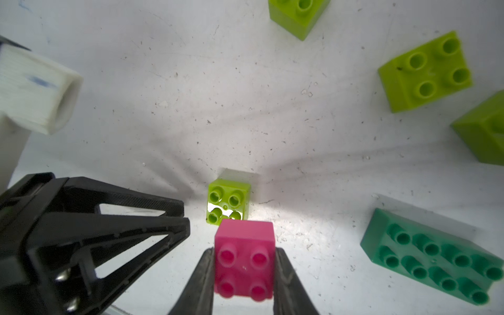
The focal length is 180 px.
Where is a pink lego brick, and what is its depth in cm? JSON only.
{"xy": [244, 239], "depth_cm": 8.9}
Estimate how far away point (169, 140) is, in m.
0.166
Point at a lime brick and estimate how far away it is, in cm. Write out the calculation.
Position in the image: (228, 198)
Edge pixels: (207, 200), (248, 204)
Apparent span = √((248 − 207)² + (204 − 200)²) = 41 px
Actual span ≈ 3.2 cm
Depth = focal length × actual span / apparent span = 180 × 3.2 / 41 = 14.0 cm
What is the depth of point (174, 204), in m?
0.149
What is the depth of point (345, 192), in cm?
13.6
